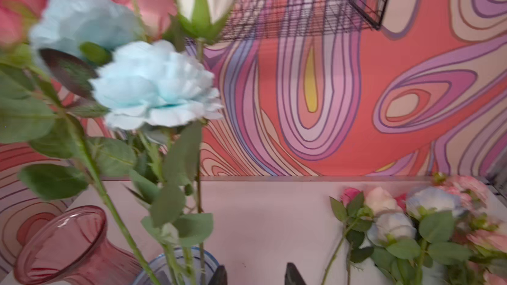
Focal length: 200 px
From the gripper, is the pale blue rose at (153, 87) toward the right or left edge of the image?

Left

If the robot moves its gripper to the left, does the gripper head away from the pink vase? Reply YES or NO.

NO

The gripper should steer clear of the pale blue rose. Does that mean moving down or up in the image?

Down

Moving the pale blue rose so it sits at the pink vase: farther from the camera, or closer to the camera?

Farther

